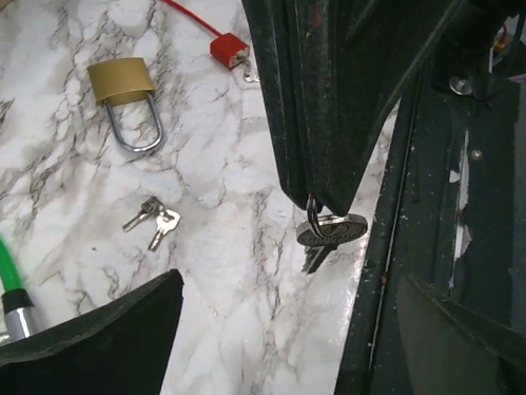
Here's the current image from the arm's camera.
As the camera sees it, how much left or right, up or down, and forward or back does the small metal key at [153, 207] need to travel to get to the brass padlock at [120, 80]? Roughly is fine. Left by 0.05 meters; up by 0.13 meters; forward by 0.03 meters.
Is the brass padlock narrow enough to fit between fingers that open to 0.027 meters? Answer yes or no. No.
